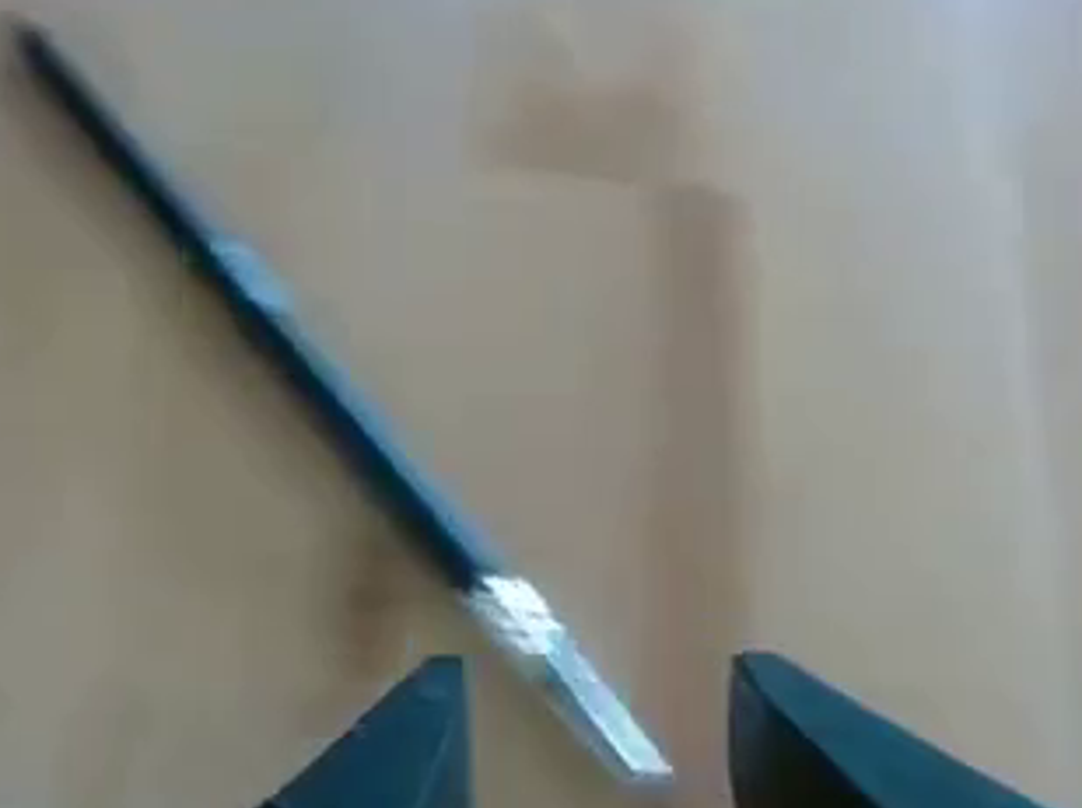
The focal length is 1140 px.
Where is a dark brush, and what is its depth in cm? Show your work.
Pixel: (274, 316)
Endpoints: (15, 22), (660, 788)
Size in the image = √((660 − 15)² + (788 − 22)²) = 1001 px
Physical size ≈ 13.9 cm
Distance from the camera = focal length × physical size ÷ size in the image = 1140 × 13.9 ÷ 1001 = 15.8 cm
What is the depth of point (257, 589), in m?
0.14
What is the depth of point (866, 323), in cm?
16.3
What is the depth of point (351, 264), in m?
0.16
